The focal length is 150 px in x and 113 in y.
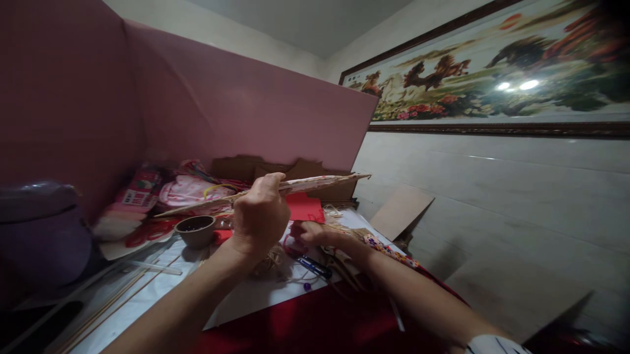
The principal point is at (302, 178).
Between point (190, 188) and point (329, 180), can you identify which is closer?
point (329, 180)

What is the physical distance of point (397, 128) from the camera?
4.707ft

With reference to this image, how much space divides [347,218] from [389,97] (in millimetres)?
1666

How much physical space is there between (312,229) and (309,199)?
1.001 ft

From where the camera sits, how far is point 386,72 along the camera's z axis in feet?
4.794

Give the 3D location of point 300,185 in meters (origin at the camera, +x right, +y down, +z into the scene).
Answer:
(-0.003, 0.015, 0.237)

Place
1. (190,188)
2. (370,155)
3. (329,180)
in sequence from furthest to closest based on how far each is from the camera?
(370,155)
(190,188)
(329,180)

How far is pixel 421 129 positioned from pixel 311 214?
1361 mm

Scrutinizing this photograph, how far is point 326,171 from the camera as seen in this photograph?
690mm

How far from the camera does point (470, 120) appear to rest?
39.81 inches

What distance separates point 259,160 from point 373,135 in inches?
59.23

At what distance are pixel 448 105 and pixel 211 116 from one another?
5.071 feet

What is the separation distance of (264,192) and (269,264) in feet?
0.730

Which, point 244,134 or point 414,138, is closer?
point 244,134

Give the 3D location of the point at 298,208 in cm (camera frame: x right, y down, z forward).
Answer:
(-1.4, 14.9, 57.0)

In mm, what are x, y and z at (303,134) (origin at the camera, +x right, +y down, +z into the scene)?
(5, -225, 602)

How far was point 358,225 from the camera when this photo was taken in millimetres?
554

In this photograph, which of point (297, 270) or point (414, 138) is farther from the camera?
point (414, 138)

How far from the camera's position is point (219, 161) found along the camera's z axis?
22.09 inches

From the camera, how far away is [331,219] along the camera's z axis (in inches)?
21.82

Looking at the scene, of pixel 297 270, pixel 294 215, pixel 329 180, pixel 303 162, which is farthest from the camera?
pixel 303 162

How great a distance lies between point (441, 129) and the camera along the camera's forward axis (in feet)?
3.764

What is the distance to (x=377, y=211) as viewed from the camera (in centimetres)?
162.1
